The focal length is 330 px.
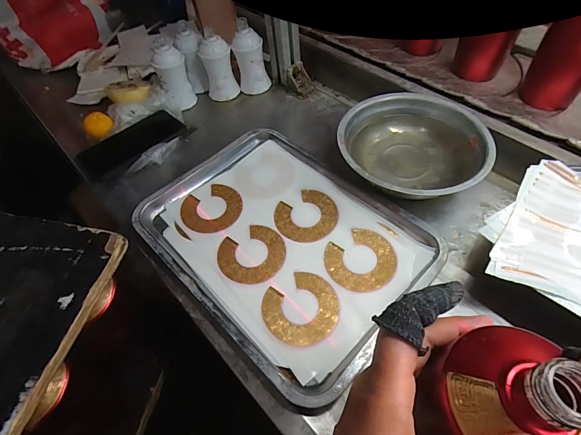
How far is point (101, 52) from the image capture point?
2.356 ft

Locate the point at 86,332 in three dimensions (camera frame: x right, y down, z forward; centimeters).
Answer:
(-23.7, 13.4, 38.7)

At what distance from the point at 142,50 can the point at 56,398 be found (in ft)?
2.255

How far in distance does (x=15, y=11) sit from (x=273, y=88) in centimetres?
52.8

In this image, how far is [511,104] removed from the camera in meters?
0.524

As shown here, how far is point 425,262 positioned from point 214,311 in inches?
9.67

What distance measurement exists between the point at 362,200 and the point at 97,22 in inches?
29.74

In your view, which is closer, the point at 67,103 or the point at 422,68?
the point at 422,68

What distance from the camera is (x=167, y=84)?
1.919 ft

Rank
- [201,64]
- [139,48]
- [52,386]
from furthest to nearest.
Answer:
[139,48] → [201,64] → [52,386]

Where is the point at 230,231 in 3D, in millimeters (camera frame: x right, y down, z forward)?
(-80, 18, 440)

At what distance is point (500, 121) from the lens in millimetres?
493

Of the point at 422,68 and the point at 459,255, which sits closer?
the point at 459,255

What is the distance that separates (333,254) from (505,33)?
44.9 cm

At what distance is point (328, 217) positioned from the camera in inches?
17.40

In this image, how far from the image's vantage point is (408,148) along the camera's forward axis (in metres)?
0.505

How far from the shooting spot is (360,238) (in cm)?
41.8

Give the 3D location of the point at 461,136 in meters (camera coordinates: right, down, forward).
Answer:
(0.250, -0.118, 0.486)

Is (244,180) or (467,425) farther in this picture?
(244,180)

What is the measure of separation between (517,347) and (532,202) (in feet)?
0.833

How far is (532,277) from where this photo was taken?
321 mm

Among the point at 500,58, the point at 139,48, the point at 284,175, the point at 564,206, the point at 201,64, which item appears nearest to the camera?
the point at 564,206

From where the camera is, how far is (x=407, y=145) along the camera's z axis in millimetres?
509
